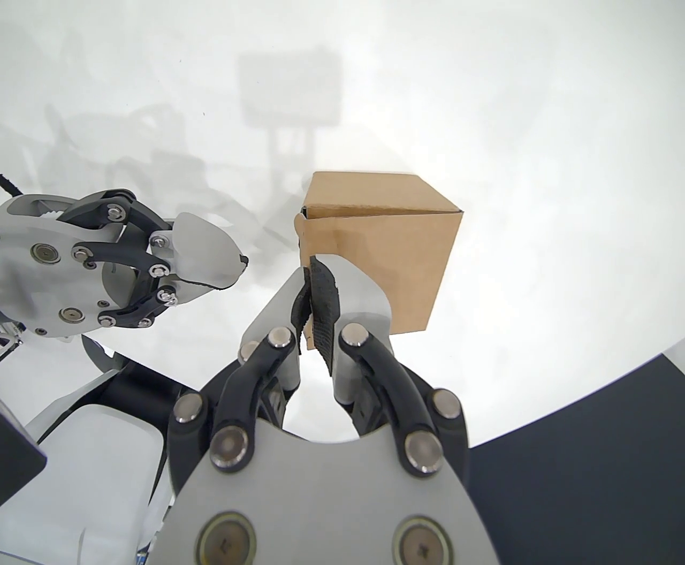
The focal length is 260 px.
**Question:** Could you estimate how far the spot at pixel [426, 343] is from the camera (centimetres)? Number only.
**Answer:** 28.3

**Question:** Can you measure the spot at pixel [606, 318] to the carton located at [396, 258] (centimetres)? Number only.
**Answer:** 29.3

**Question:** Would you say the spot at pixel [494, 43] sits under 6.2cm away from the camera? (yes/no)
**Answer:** no

